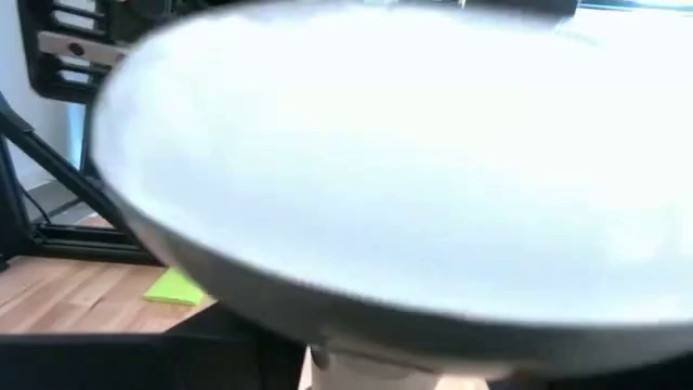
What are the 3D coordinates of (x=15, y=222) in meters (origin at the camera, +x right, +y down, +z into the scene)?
(-0.505, 0.040, 0.521)

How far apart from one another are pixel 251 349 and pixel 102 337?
2.5cm

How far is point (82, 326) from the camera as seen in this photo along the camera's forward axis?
1.376ft

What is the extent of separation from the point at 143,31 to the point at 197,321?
0.179 m

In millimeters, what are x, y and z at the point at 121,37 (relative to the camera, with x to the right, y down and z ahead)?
(-118, -81, 178)

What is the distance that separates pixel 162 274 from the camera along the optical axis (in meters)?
0.521

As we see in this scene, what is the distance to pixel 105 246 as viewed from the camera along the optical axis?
55.5cm

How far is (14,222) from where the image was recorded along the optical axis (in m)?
0.520

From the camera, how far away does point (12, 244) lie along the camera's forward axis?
0.527 m

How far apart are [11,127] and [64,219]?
0.191 metres

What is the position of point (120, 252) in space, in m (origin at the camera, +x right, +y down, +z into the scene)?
(-0.361, 0.089, 0.542)

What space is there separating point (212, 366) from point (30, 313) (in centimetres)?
55.8

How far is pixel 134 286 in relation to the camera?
1.616ft

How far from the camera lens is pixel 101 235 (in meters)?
0.575

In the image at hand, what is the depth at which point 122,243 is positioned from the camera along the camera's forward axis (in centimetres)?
56.2

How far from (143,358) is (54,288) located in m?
0.598

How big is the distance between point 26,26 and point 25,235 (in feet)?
1.717

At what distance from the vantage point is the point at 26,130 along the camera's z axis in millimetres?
476

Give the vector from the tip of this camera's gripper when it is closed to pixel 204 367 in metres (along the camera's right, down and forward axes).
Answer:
(-0.028, 0.002, -0.068)

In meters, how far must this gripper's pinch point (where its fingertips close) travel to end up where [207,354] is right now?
0.073
